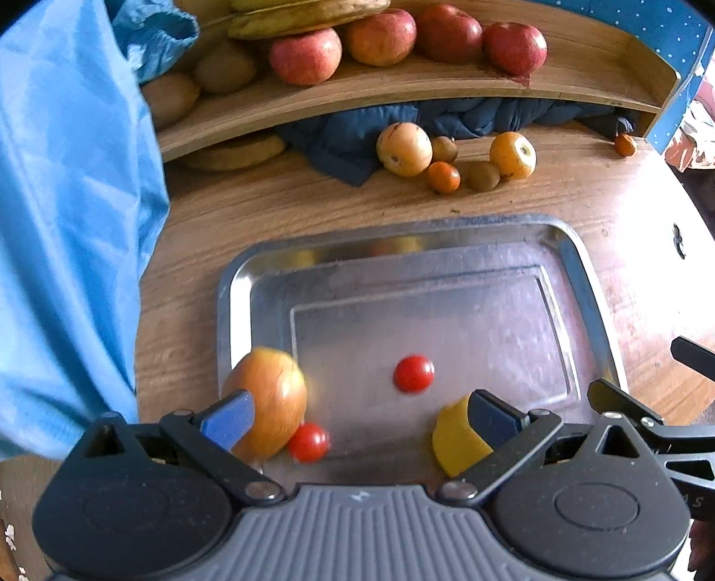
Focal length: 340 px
depth at the spot at pixel (272, 31)	0.204 m
the spot at pixel (304, 233) ↔ the spot at pixel (329, 199) distance	0.041 m
viewer distance to the spot at pixel (329, 199)	0.290 m
the spot at pixel (519, 157) camera distance	0.262 m
farther target (the spot at pixel (304, 233), the spot at pixel (90, 341))	the spot at pixel (304, 233)
